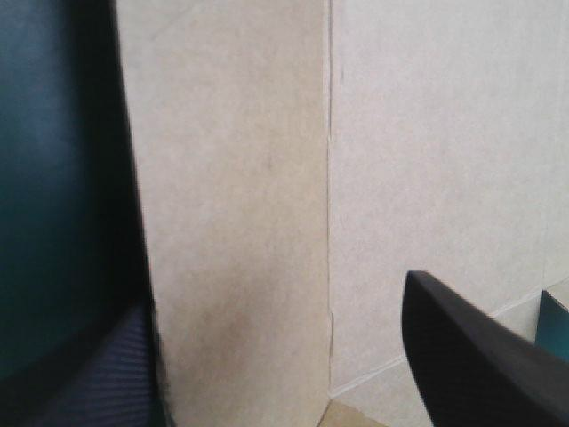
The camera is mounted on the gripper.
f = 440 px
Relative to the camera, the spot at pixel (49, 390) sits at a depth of 2.7 in.
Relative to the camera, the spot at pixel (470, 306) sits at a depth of 3.7 in.
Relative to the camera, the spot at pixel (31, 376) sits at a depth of 2.9 in.
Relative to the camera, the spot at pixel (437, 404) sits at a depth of 3.9 in.
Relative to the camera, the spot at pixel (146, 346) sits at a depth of 4.0 in.
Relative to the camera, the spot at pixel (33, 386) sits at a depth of 2.8 in.
